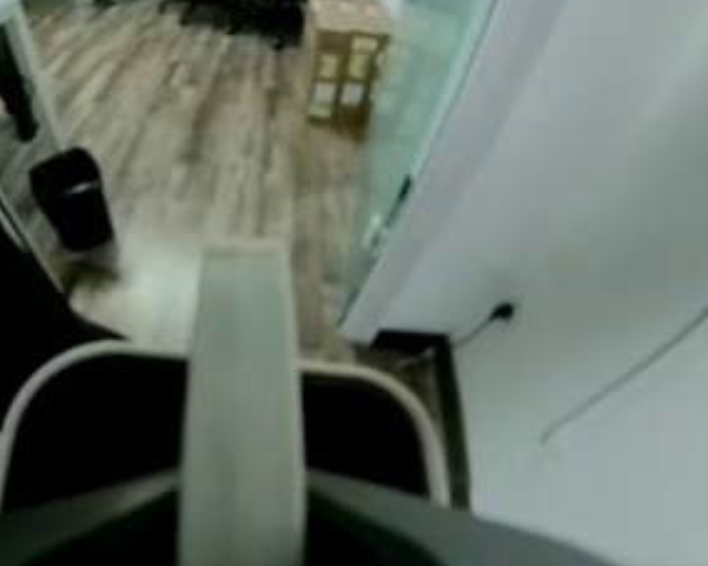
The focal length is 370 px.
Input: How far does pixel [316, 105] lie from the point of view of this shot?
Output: ~5.3 ft
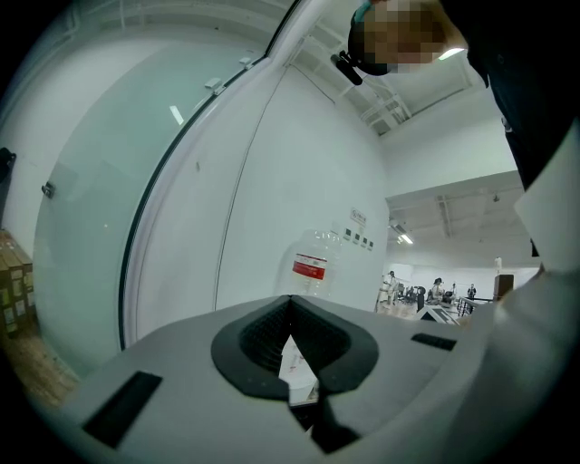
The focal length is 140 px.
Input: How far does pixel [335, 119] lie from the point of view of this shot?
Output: ~4.1 ft
